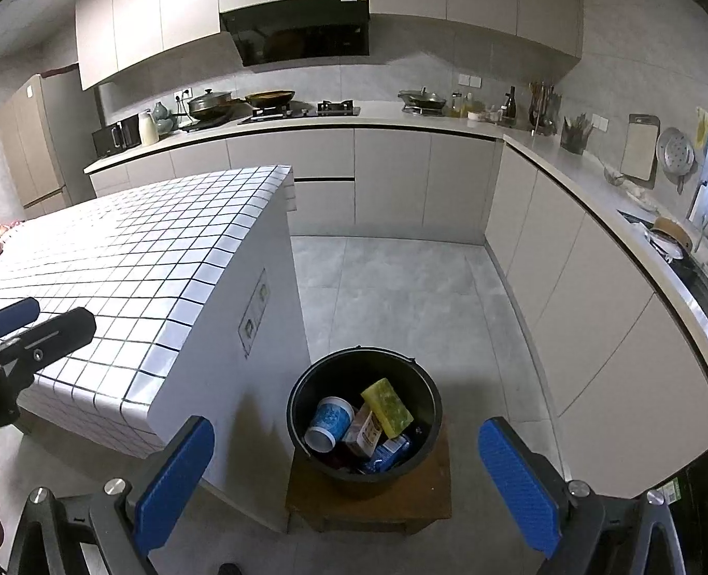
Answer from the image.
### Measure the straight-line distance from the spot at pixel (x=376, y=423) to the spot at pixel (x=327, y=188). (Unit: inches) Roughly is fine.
63 inches

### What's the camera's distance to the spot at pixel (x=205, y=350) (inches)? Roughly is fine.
15 inches

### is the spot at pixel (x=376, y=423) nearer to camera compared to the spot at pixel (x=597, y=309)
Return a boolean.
True

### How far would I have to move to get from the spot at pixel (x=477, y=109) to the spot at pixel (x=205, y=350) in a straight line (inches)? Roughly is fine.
87 inches

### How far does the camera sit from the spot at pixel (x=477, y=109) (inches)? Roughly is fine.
72 inches

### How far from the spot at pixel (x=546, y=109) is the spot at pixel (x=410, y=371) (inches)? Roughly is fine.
86 inches

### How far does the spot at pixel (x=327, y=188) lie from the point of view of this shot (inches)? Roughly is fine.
74 inches

